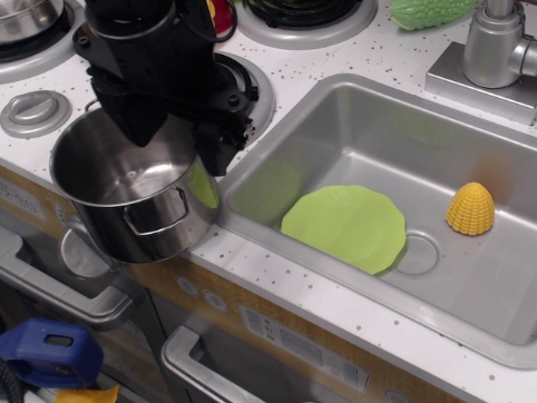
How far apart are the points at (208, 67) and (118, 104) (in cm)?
6.2
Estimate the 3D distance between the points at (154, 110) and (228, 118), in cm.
7.9
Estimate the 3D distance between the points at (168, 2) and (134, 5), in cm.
2.0
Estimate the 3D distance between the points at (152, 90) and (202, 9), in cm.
4.7
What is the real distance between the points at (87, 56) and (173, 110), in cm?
5.1
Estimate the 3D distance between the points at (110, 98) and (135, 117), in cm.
2.8
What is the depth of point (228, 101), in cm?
32.9
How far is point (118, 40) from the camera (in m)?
0.294
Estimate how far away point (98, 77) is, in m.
0.358
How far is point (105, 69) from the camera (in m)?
0.357
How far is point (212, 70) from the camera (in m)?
0.340
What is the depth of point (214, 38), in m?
0.352
